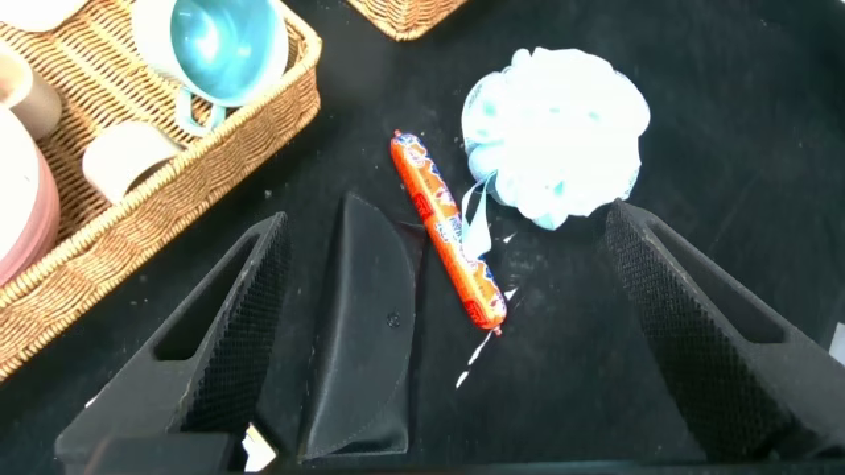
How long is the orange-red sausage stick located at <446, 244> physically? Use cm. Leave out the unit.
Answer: 17.1
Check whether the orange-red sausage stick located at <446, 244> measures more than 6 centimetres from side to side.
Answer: No.
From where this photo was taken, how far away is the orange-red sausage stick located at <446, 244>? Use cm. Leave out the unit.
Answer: 31.2
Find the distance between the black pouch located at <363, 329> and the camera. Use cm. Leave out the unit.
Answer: 26.8
